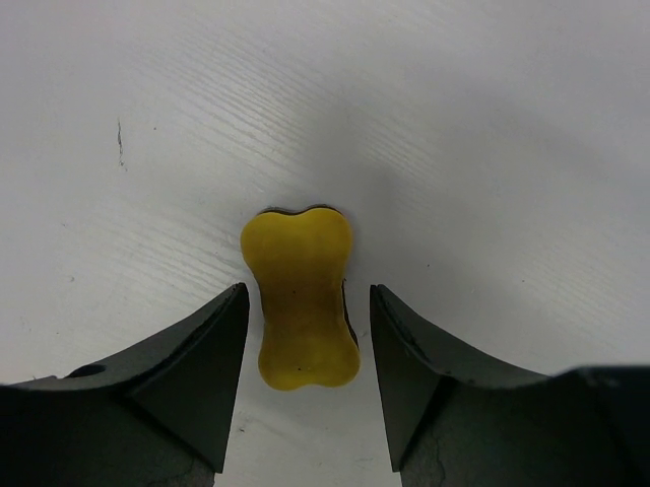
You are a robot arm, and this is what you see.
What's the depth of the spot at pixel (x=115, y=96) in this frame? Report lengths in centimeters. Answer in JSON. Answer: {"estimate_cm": 15.6}
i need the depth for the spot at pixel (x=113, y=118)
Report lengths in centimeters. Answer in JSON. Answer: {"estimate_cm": 15.8}
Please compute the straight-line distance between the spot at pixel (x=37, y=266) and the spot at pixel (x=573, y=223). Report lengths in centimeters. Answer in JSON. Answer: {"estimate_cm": 23.2}
